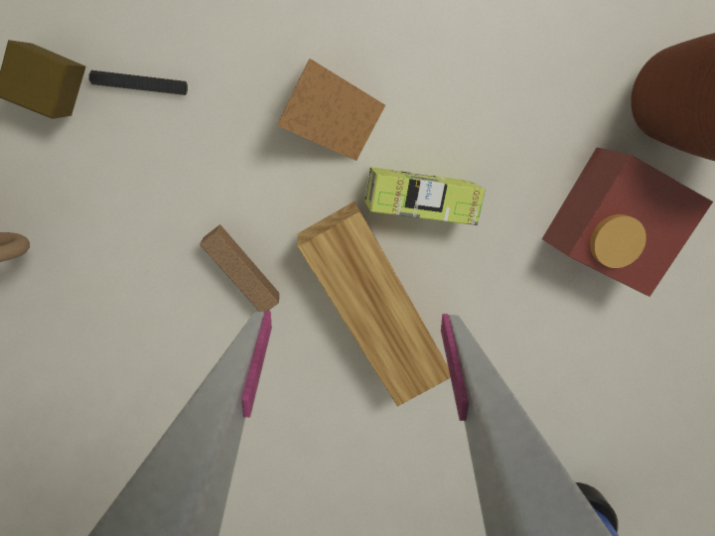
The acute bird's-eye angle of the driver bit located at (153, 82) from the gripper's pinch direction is 6°.
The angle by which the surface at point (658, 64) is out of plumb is 8°.
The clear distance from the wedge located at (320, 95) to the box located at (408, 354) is 29 millimeters.
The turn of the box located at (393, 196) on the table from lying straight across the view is 9°.
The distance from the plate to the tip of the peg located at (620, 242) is 6 millimeters.
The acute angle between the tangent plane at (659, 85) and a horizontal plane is 84°.
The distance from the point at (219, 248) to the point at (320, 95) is 125 millimeters.
